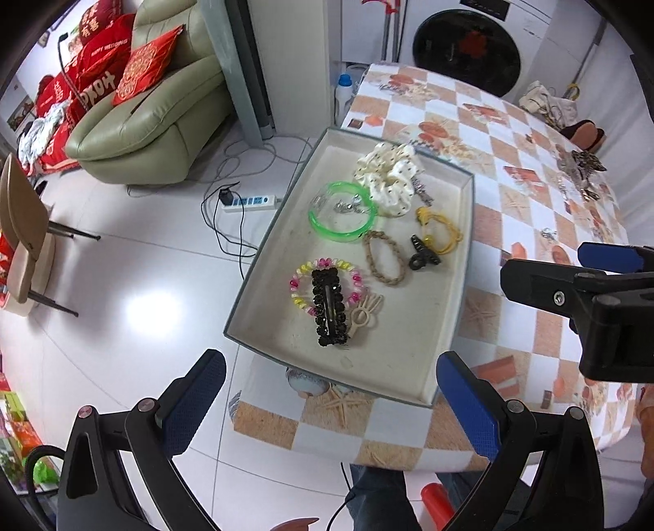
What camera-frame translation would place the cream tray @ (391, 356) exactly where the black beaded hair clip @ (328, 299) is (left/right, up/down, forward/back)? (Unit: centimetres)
6.5 centimeters left / 5.9 centimeters up / 0.5 centimeters forward
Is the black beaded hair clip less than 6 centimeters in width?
Yes
